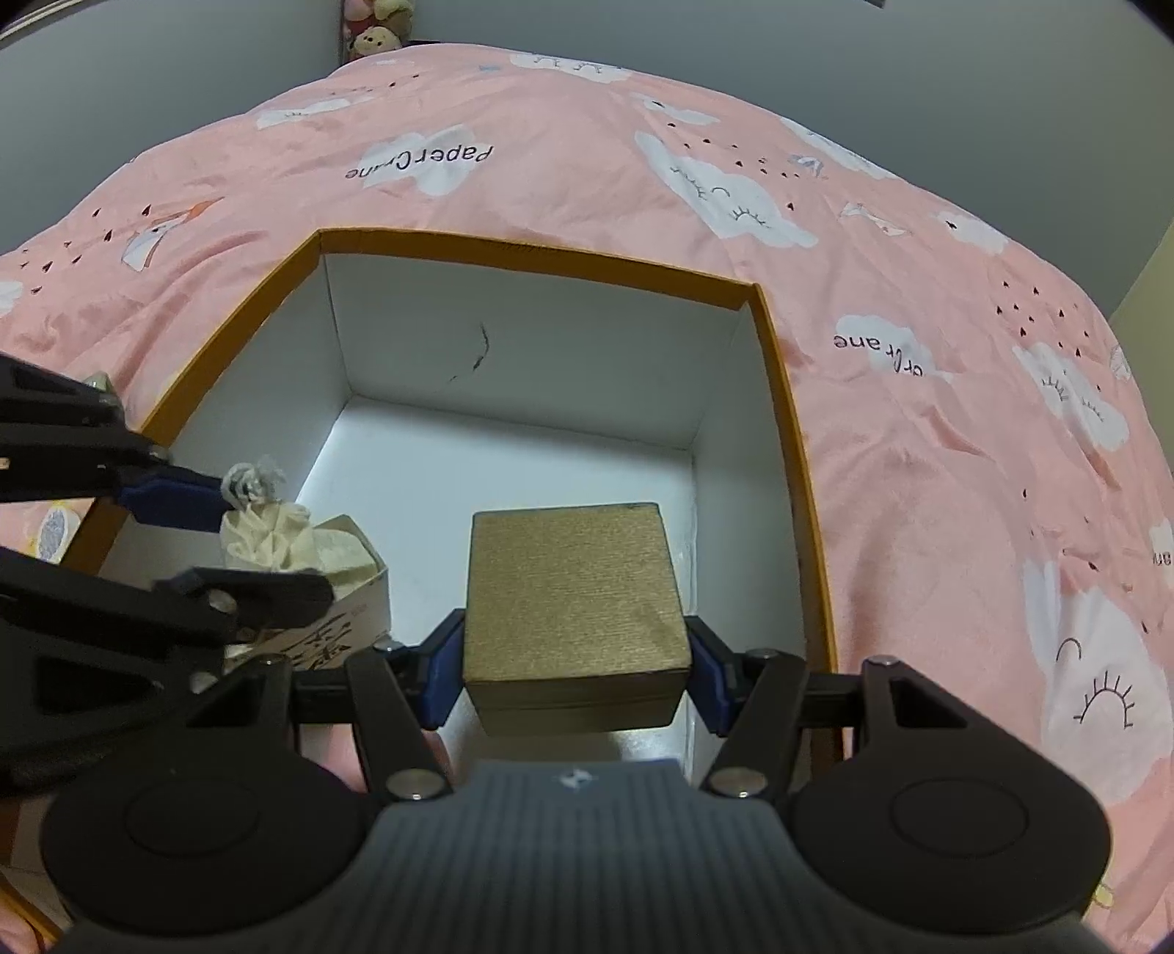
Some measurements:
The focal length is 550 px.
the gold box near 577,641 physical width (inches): 2.0
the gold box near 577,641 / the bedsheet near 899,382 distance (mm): 447
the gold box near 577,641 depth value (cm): 12.1
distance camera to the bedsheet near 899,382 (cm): 43.2
